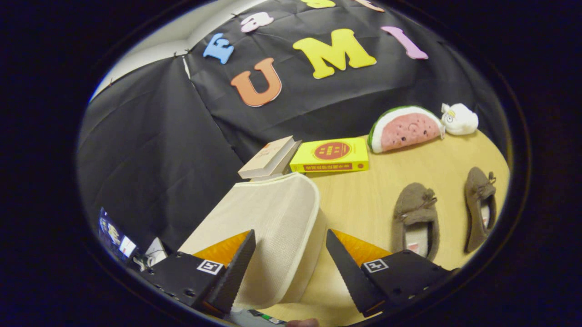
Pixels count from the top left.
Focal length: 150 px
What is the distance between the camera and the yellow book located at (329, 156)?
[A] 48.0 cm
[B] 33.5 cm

[A] 48.0 cm

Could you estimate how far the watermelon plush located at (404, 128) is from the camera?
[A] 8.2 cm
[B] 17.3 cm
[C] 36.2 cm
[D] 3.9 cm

[C] 36.2 cm

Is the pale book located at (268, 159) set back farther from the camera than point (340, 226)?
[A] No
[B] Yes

[B] Yes

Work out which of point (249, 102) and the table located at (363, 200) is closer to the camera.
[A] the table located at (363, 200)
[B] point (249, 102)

[A] the table located at (363, 200)

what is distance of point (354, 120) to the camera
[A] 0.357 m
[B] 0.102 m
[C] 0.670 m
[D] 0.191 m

[C] 0.670 m

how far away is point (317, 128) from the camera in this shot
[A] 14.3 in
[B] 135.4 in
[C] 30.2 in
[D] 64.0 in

[C] 30.2 in

